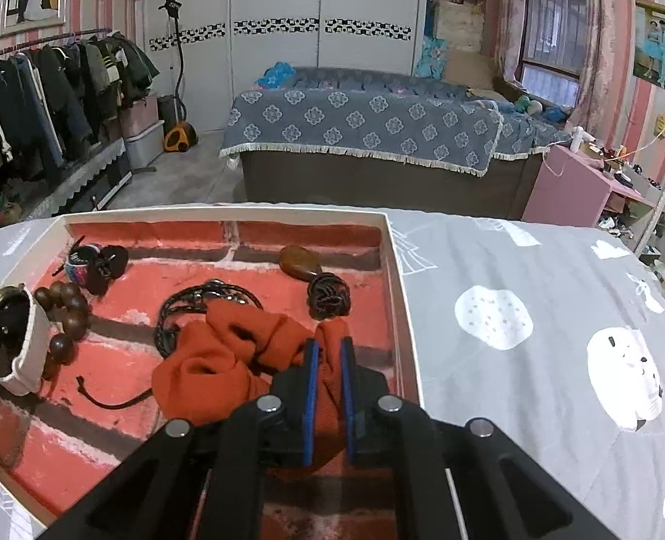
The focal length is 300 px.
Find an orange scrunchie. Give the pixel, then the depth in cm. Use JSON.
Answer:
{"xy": [229, 362], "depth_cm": 10.0}

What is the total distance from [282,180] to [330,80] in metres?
1.718

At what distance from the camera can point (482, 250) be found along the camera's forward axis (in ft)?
0.789

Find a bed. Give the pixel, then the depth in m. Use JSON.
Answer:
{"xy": [360, 144], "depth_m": 1.273}

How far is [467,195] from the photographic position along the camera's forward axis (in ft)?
4.950

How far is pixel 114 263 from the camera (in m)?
0.191

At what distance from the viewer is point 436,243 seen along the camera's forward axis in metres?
0.247

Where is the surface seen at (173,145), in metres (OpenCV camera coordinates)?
(-1.571, -1.242, 2.479)

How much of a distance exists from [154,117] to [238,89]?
3.158 feet

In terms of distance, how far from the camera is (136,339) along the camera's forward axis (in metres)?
0.161

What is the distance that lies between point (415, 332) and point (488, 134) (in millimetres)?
1484

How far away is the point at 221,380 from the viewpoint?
0.092 metres

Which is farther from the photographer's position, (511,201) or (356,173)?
(511,201)

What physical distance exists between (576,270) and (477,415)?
7.93 inches

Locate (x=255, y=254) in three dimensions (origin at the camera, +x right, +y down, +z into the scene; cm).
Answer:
(-6.0, -1.2, 22.8)

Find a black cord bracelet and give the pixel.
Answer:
(191, 304)

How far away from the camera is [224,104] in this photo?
9.104ft

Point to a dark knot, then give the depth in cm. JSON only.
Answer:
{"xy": [329, 294], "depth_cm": 18.1}

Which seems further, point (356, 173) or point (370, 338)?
point (356, 173)

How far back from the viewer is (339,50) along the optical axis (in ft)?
8.217

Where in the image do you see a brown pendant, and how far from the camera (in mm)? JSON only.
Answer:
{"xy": [300, 263], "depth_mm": 209}

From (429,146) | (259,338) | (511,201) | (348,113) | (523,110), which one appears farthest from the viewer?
(523,110)
